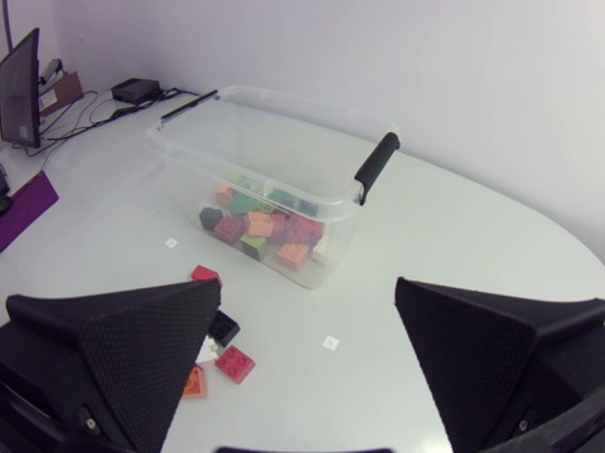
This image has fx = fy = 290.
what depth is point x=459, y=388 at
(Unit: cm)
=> 5.8 centimetres
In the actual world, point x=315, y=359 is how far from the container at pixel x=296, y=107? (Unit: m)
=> 0.331 metres
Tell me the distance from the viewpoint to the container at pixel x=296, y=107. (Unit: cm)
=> 38.1 centimetres
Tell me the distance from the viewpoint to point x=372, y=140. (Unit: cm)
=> 34.6 centimetres
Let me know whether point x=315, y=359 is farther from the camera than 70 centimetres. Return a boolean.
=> False
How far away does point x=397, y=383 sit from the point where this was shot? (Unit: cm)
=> 27.9 centimetres
